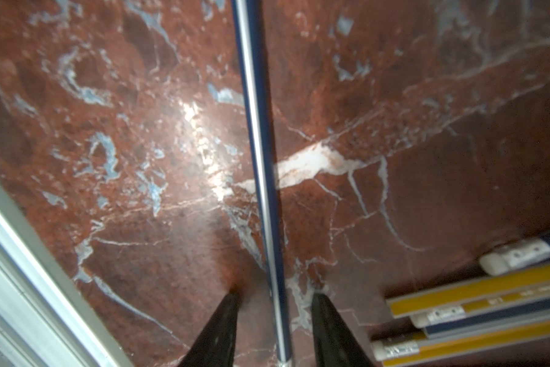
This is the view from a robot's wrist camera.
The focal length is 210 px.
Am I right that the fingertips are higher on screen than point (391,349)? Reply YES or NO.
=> YES
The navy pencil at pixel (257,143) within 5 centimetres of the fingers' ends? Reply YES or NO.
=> NO
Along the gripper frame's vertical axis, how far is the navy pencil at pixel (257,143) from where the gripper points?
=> 6.8 centimetres up
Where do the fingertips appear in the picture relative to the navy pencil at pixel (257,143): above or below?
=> below
